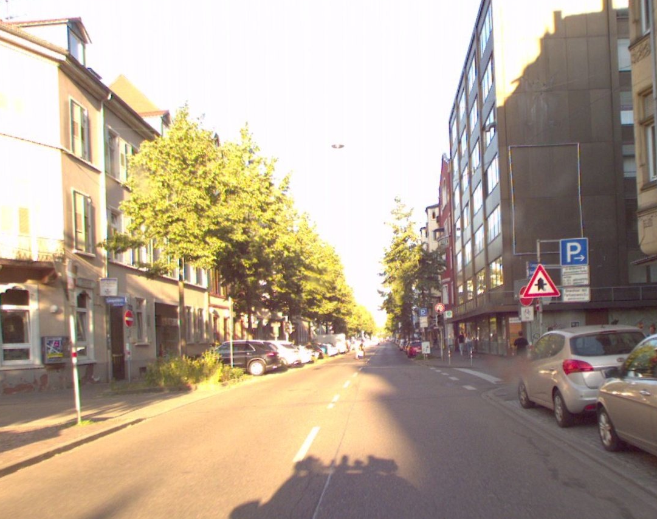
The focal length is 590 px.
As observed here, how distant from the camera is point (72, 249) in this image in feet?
82.4

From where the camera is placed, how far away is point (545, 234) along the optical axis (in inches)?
1348

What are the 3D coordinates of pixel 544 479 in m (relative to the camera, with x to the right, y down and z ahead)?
(2.33, 2.31, 5.90)

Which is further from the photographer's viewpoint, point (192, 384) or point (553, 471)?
point (192, 384)

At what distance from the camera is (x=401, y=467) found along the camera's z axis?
670cm

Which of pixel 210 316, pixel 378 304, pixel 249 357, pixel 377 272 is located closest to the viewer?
pixel 249 357

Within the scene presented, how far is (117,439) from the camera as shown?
980 centimetres

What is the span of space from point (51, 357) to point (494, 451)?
20.1 metres

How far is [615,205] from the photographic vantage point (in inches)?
1339

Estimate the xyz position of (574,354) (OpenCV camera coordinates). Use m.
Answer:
(3.93, 1.49, 8.97)

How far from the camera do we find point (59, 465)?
7.89 metres

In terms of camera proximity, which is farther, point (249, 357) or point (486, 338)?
point (486, 338)

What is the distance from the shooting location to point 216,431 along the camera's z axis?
10.1 m

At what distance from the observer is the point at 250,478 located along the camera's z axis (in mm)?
6439

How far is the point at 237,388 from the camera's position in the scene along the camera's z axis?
21.0m

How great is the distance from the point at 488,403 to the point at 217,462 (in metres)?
7.49

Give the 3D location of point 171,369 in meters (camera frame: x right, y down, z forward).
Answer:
(-5.57, 3.95, 21.36)

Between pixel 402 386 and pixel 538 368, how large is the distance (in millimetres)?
8137

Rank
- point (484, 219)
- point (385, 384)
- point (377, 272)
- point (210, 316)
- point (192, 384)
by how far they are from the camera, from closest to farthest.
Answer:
point (385, 384) < point (192, 384) < point (484, 219) < point (210, 316) < point (377, 272)

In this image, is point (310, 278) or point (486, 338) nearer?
point (486, 338)

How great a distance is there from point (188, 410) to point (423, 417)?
584 centimetres

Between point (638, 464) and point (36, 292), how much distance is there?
2247 cm

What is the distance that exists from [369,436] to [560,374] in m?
3.28
